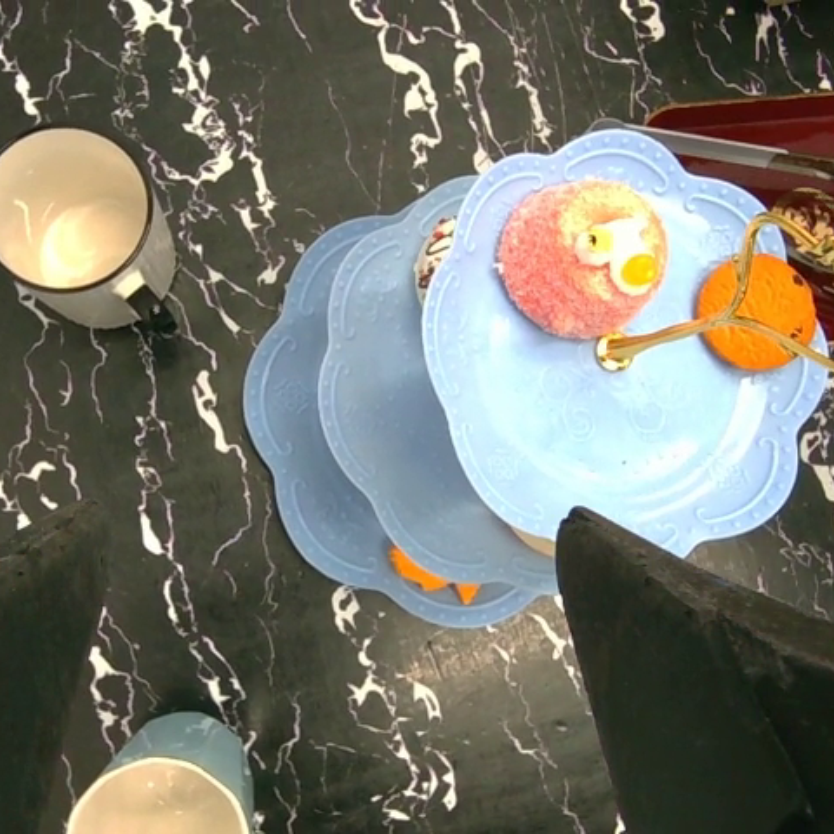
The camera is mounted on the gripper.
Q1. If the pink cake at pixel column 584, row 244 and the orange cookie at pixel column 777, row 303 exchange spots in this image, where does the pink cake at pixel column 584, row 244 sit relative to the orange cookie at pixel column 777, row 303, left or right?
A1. right

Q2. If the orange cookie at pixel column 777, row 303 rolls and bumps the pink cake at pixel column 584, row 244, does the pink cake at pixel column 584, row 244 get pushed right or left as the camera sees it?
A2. left

